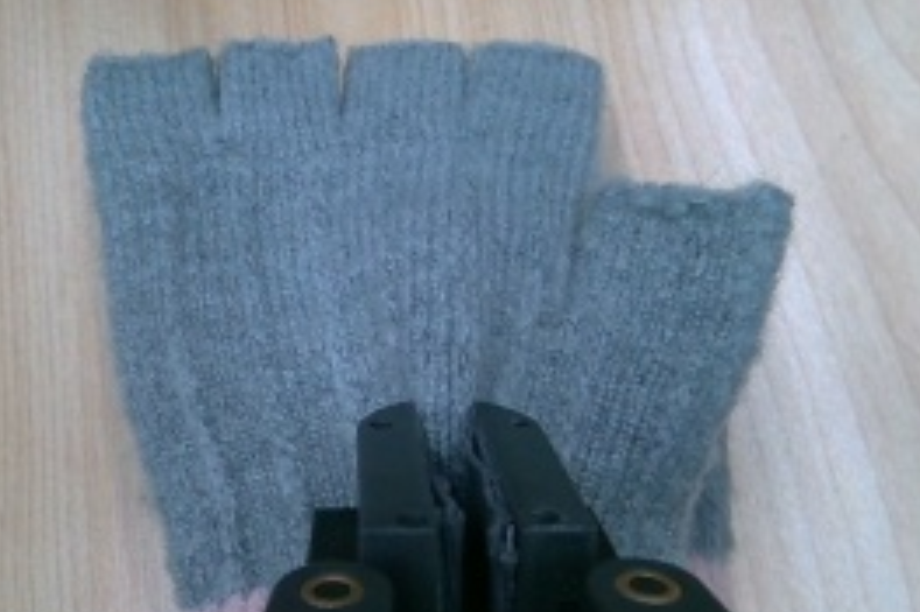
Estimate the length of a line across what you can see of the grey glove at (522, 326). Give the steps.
Actual span ≈ 10.0 cm
Edges: (121, 378), (770, 294)
Span in the image = √((770 − 121)² + (378 − 294)²) = 654 px
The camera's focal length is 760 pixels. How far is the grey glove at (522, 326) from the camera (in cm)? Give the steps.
Distance = focal length × actual span ÷ span in the image = 760 × 10.0 ÷ 654 = 11.6 cm
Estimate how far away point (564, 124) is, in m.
0.130
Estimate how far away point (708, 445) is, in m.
0.105
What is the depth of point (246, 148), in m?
0.127
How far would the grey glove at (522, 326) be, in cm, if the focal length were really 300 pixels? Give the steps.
Distance = focal length × actual span ÷ span in the image = 300 × 10.0 ÷ 654 = 4.6 cm
